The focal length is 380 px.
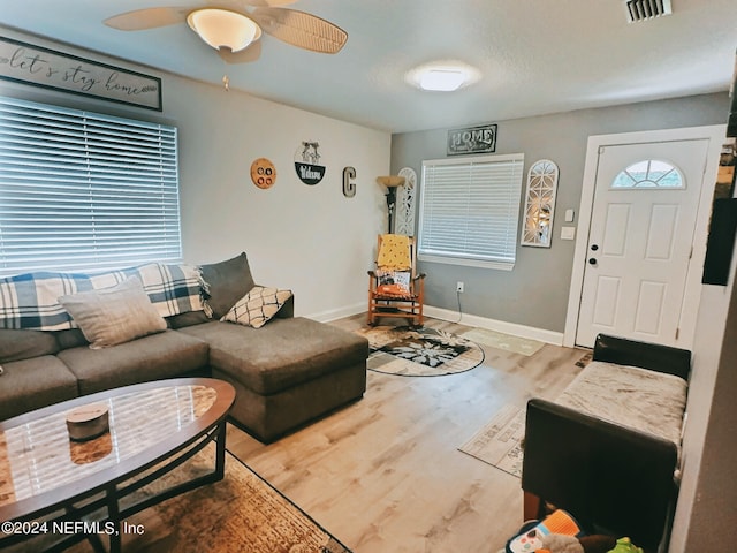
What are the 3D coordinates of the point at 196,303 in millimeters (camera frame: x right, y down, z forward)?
(-1341, 211, 2965)

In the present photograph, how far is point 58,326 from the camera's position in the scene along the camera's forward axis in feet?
7.56

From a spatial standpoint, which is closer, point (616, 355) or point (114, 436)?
point (114, 436)

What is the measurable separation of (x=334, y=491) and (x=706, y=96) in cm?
401

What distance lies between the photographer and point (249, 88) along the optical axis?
332 centimetres

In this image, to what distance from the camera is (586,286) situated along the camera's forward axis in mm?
3797

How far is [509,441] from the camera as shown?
2.29m

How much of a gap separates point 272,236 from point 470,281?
239 cm

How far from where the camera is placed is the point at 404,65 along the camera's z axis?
2.66 metres

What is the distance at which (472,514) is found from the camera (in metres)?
1.72

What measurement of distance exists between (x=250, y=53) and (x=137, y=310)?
176 cm

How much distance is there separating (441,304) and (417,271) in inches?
21.6

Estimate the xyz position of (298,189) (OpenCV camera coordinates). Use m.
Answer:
(-0.75, -0.94, 4.11)

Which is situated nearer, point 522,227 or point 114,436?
point 114,436

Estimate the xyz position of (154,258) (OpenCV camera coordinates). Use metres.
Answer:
(-1.76, -0.15, 3.14)

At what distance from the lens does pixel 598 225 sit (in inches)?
144

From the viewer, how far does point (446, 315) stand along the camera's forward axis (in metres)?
4.85

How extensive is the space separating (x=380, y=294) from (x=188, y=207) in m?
2.18

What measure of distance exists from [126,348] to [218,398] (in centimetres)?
94

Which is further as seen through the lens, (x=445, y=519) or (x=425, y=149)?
(x=425, y=149)

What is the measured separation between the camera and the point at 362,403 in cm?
269

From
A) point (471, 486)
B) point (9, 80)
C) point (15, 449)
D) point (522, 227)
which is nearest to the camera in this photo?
point (15, 449)

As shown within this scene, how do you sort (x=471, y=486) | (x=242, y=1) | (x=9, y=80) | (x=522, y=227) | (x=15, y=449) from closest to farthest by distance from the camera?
(x=15, y=449), (x=242, y=1), (x=471, y=486), (x=9, y=80), (x=522, y=227)
